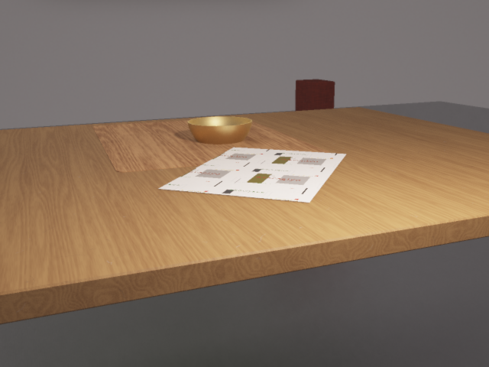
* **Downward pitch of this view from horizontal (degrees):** 15°
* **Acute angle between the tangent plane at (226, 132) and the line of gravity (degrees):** 20°
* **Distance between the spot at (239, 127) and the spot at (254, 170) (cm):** 21.7 cm
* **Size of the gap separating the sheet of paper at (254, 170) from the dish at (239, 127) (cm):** 3.0 cm
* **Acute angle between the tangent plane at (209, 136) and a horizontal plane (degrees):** 63°
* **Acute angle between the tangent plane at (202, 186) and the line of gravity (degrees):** 90°
